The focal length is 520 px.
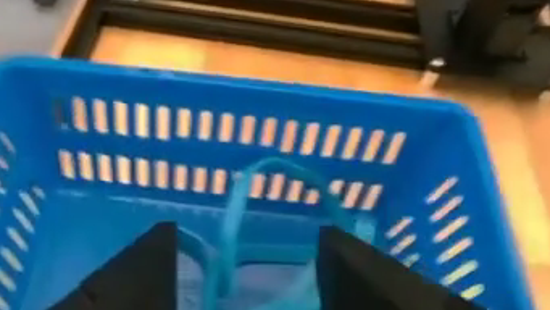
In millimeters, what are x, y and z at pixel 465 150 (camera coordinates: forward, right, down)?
(157, 53, -1)

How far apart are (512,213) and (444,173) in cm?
27.1

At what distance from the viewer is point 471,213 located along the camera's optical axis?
151 millimetres

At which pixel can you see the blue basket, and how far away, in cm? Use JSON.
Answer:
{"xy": [62, 196], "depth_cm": 17.2}

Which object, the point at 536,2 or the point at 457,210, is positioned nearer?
the point at 457,210

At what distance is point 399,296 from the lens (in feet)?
0.253

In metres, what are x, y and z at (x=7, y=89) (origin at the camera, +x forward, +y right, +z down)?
(0.143, -0.079, -0.019)

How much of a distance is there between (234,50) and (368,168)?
0.308 metres

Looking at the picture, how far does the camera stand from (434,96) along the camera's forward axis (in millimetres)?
464

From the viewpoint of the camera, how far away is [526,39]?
0.453 metres

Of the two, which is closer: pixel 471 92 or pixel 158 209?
pixel 158 209

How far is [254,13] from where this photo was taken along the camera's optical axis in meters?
0.480

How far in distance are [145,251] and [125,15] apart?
0.392 meters

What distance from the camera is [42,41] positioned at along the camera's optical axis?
4.358ft

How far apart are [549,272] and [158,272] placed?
364 millimetres

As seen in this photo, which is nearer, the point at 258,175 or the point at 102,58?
the point at 258,175

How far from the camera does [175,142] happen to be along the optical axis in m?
0.163

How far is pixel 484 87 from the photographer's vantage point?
0.480 m
